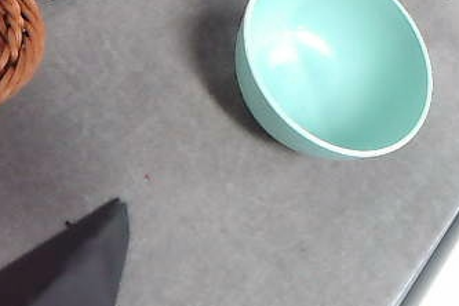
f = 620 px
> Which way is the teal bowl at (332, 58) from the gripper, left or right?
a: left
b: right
b
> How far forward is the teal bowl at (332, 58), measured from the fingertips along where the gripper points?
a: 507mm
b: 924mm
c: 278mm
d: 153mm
c
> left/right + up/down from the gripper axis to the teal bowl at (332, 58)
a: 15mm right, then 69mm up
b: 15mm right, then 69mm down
b
